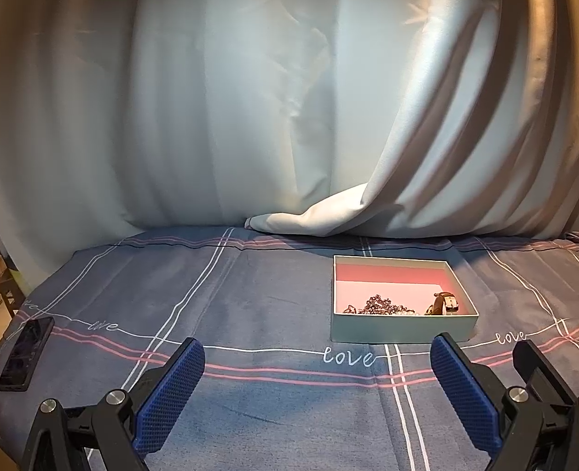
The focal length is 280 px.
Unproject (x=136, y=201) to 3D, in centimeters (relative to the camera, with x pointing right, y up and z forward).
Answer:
(-38.4, 9.0, 63.4)

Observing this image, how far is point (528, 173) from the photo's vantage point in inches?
18.39

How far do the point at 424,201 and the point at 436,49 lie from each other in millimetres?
288

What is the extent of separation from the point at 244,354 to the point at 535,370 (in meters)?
0.306

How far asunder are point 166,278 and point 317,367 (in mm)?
335

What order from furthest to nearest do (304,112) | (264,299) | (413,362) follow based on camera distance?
(304,112)
(264,299)
(413,362)

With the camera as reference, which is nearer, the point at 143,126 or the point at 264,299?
the point at 264,299

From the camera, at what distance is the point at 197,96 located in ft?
1.502

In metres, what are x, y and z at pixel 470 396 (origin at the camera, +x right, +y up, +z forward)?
(0.056, -0.050, 0.065)

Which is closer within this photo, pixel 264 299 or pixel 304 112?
pixel 264 299

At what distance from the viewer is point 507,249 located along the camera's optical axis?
541mm

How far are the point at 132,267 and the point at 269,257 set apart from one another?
299 mm

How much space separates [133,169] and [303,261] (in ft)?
1.430

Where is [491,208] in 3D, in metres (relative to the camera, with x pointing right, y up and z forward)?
(0.463, 0.072, 0.532)

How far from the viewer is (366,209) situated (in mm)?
509

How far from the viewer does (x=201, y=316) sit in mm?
395

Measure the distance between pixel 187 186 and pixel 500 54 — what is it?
2.339 feet

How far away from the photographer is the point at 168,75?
425 millimetres

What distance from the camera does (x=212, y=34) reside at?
38.6 centimetres

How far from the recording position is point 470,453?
16.3 centimetres

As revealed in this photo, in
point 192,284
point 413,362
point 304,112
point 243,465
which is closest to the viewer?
point 243,465

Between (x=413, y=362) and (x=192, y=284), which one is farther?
(x=192, y=284)

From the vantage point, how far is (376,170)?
0.431 meters
